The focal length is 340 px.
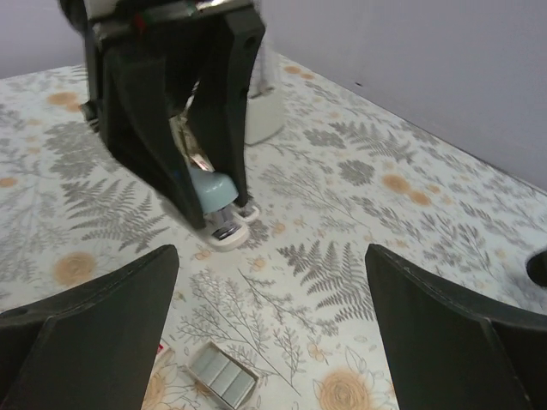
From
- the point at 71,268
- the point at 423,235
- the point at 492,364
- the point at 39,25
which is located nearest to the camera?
the point at 492,364

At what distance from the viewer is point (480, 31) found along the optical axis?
1.718 feet

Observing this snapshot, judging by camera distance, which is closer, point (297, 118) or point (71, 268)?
point (71, 268)

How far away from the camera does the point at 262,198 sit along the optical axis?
44.5cm

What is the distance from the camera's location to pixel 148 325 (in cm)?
11.4

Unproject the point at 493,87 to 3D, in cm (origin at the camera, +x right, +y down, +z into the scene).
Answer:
(35.7, -19.0, 54.3)

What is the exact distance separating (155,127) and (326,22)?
675 mm

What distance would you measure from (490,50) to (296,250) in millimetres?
451

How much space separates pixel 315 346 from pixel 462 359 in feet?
0.851

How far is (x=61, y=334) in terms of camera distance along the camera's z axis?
68 mm

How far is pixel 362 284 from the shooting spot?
36.6 cm

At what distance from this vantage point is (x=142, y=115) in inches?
6.15

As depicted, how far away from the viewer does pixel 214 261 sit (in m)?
0.368

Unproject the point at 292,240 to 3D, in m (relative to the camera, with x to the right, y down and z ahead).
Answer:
(0.022, 0.042, 0.399)

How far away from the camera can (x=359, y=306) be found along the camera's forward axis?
34.7 cm

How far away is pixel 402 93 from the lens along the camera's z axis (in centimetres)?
66.2

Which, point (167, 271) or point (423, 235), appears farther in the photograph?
point (423, 235)

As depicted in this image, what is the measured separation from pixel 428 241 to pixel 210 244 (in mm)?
300

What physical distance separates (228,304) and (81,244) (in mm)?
177

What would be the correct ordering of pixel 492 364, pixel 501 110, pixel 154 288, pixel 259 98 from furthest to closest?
pixel 501 110
pixel 259 98
pixel 154 288
pixel 492 364

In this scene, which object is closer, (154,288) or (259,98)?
(154,288)

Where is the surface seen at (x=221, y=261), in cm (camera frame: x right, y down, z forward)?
(-5.7, 6.2, 36.9)

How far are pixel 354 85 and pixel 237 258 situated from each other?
0.527m
